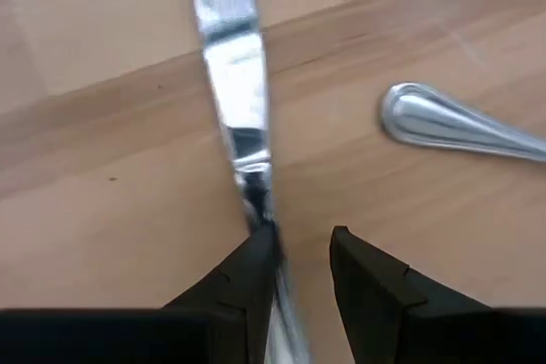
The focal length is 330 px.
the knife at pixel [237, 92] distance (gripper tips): 5.4 cm
